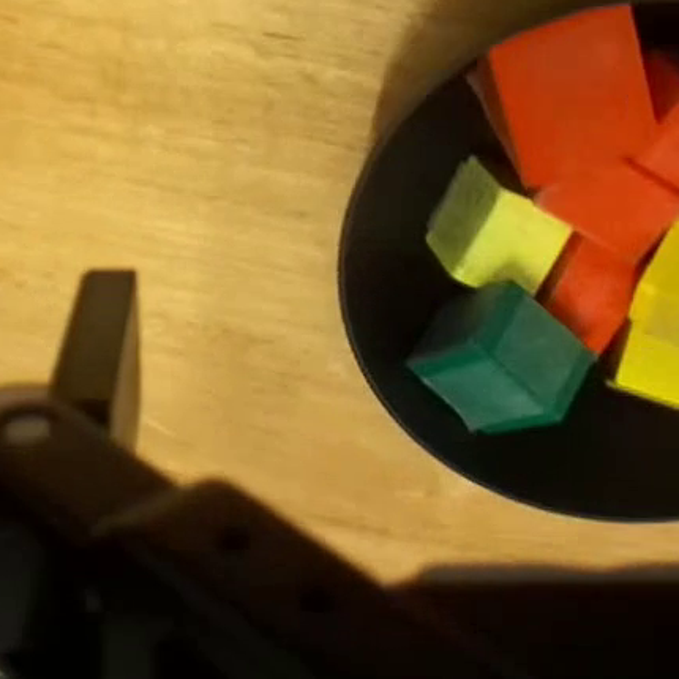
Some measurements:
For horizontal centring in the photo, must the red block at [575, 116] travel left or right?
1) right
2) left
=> 2) left
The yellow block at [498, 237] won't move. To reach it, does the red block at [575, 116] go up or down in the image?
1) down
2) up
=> 1) down
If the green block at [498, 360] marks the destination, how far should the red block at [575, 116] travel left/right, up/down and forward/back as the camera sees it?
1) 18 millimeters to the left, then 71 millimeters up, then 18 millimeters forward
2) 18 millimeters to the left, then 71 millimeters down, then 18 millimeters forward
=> 2) 18 millimeters to the left, then 71 millimeters down, then 18 millimeters forward
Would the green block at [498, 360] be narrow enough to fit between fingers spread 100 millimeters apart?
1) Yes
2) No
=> 1) Yes
